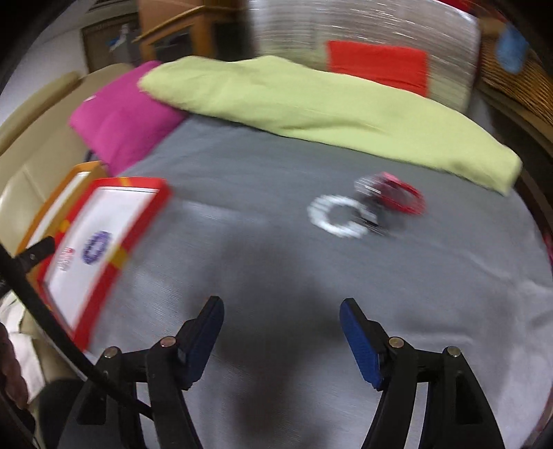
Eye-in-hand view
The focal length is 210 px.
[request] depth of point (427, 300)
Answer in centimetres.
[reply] Its depth is about 17.4 centimetres.
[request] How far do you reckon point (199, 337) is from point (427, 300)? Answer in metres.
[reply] It's about 0.208 metres.
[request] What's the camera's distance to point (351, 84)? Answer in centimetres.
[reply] 33.0 centimetres, roughly.
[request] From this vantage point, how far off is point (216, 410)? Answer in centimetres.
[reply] Depth: 13.1 centimetres.
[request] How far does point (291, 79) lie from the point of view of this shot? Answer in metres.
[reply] The camera is 0.347 metres from point (291, 79).
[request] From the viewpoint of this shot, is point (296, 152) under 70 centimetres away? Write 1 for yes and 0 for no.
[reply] 1
